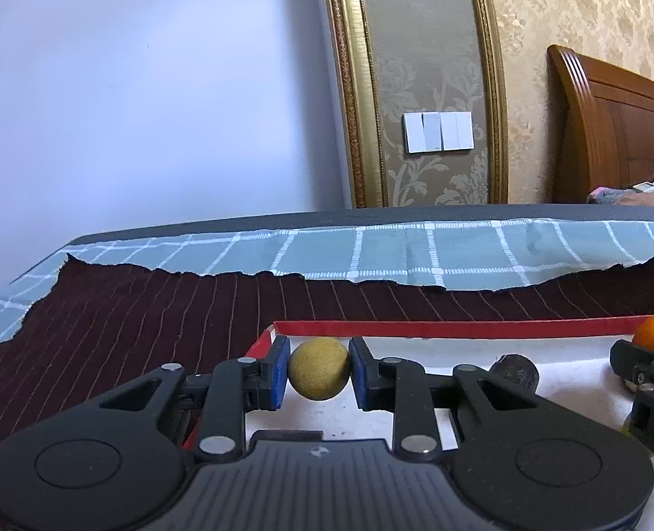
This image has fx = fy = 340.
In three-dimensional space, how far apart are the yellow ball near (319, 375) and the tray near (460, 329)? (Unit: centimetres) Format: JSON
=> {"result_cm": 12.1}
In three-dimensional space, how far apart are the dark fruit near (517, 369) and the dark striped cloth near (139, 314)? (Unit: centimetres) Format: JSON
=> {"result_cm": 33.9}
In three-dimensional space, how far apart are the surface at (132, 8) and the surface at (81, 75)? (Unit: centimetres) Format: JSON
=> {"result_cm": 21.6}
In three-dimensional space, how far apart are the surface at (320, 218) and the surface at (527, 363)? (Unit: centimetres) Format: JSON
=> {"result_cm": 39.7}
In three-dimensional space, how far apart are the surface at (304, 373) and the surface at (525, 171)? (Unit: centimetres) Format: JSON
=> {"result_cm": 94.6}
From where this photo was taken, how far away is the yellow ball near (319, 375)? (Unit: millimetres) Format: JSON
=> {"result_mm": 125}
